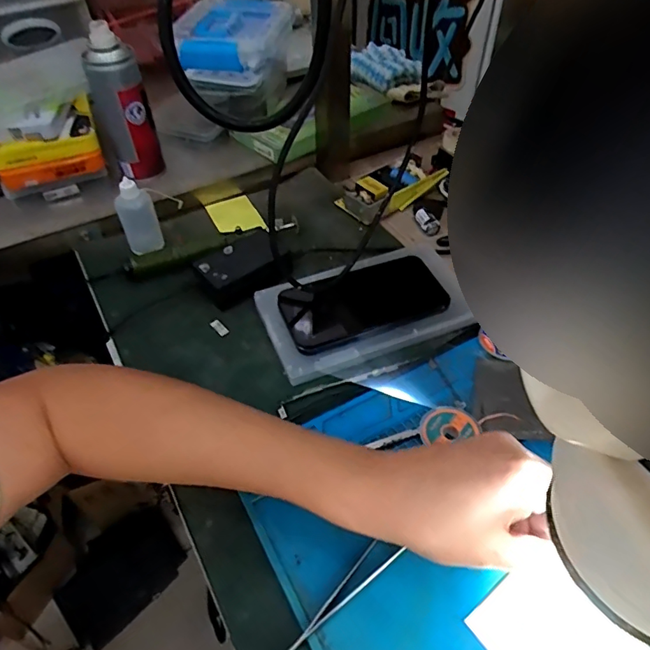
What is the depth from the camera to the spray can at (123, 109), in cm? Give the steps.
Edge pixels: (95, 20), (141, 180)
Physical span across the view ≈ 17.8 cm
Span in pixels = sqrt((141 - 95)^2 + (180 - 20)^2) = 166 px
Focal length ≈ 490 px
Depth = focal length * physical span / span in pixels = 490 * 17.8 / 166 = 52.5 cm
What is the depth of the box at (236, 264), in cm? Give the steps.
Edge pixels: (202, 288), (271, 252)
Physical span across the view ≈ 7.6 cm
Span in pixels = sqrt((271 - 202)^2 + (288 - 252)^2) = 78 px
Depth = focal length * physical span / span in pixels = 490 * 7.6 / 78 = 47.7 cm
